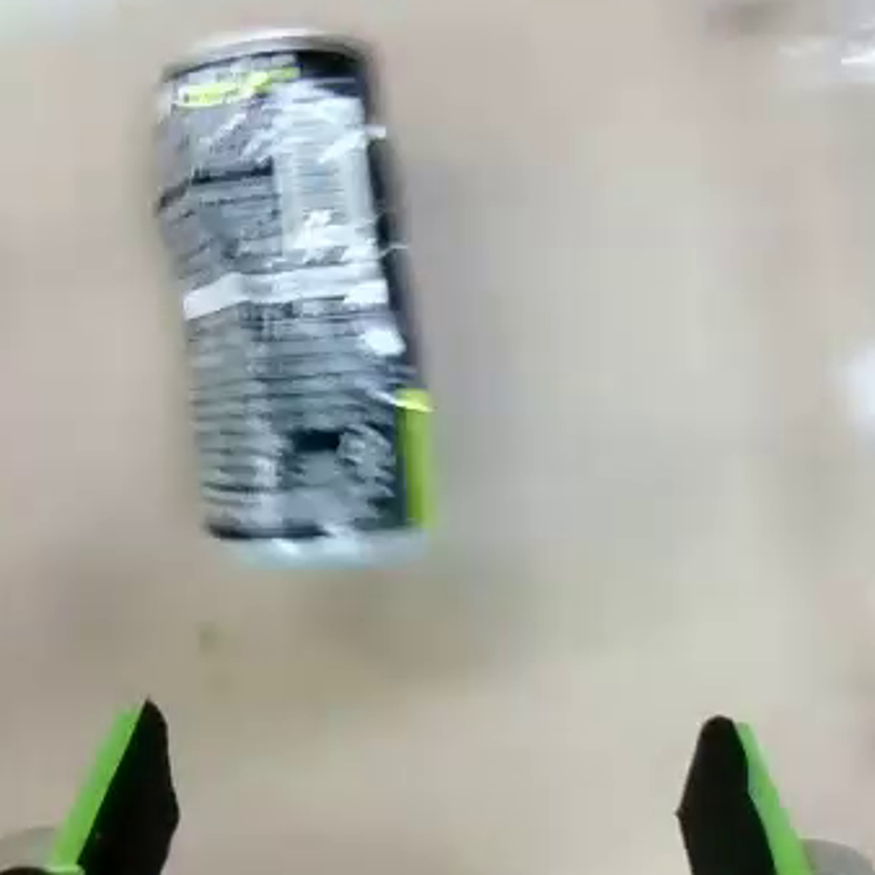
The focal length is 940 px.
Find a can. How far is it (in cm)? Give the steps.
Pixel: (275, 218)
Edge pixels: (183, 317), (406, 282)
Size in the image = sqrt((406 - 183)^2 + (317 - 282)^2) = 226 px
Physical size ≈ 5.0 cm
Distance from the camera = focal length * physical size / size in the image = 940 * 5.0 / 226 = 20.8 cm
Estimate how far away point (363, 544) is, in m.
0.20
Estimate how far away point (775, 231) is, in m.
0.24
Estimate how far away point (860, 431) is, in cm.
24.8
